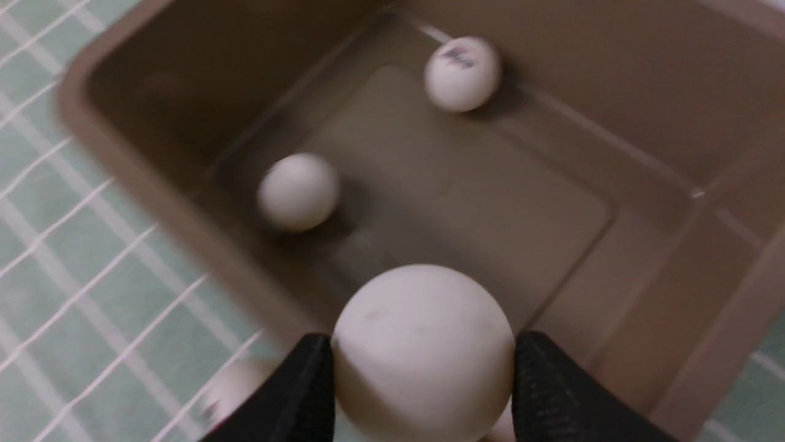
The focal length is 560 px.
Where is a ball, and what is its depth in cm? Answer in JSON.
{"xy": [424, 341], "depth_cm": 10.1}
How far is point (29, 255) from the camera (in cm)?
32.3
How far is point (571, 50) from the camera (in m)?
0.303
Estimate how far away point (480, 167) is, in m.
0.323
